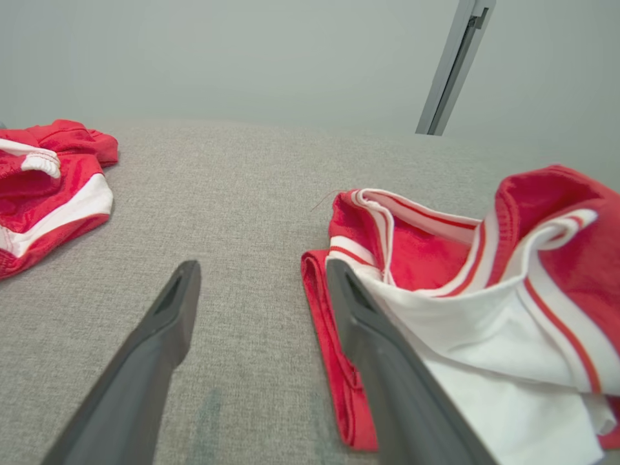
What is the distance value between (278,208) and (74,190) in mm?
153

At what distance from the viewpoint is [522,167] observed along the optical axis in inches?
14.63

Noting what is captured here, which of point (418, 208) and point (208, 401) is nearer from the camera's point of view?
point (208, 401)

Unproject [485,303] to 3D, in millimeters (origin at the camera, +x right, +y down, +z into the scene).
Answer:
(66, 27, 126)

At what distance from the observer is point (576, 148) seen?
0.794 metres

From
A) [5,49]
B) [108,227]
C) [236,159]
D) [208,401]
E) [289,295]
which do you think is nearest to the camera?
[208,401]

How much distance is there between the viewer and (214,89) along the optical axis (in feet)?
2.139

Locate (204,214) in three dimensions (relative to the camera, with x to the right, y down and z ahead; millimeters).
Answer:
(-80, -14, 234)

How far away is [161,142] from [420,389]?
0.348m

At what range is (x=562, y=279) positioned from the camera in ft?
0.513

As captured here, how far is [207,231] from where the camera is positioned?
219 millimetres

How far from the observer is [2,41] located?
0.552 metres

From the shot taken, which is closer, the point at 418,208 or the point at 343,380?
the point at 343,380

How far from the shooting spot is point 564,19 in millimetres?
632

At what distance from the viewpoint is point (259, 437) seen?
13.3 centimetres

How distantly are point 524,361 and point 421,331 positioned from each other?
0.047 metres

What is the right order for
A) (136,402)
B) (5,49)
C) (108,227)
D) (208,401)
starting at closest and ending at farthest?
(136,402) → (208,401) → (108,227) → (5,49)

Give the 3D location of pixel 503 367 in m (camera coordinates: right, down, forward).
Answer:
(0.086, 0.060, 0.147)

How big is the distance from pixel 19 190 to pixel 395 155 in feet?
1.117

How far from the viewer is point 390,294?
138 mm

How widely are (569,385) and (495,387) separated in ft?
0.096

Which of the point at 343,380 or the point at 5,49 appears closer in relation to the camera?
the point at 343,380

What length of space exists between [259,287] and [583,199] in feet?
0.523
